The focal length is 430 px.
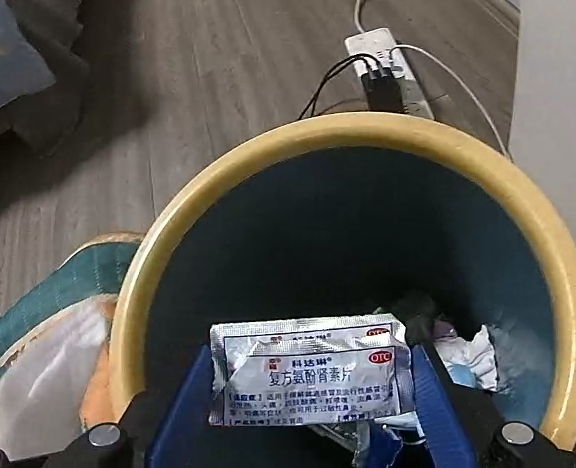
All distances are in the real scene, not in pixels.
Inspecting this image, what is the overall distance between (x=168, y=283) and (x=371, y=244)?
6.14 inches

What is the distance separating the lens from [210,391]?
4.38 inches

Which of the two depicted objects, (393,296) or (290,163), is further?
(393,296)

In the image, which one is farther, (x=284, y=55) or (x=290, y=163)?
(x=284, y=55)

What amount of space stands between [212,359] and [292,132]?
0.174m

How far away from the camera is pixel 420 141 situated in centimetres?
22.7

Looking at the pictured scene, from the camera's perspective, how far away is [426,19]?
0.644 meters

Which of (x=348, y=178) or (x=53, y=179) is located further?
(x=53, y=179)

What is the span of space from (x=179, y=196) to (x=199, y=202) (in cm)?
1.5

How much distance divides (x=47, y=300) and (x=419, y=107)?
0.481m

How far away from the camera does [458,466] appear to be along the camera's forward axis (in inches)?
2.73

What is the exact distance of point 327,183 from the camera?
0.910 feet

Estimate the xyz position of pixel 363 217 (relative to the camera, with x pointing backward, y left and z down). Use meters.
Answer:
(-0.301, -0.054, -0.012)

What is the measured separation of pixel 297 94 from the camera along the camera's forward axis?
658 millimetres

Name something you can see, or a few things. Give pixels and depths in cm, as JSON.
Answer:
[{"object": "power strip", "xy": [362, 44], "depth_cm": 62.3}, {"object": "silver medicine sachet", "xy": [309, 378], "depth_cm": 11.2}]

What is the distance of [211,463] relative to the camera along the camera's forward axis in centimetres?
23.3

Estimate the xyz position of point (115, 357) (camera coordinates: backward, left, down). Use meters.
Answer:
(-0.231, 0.103, 0.072)

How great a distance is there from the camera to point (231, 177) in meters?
0.266
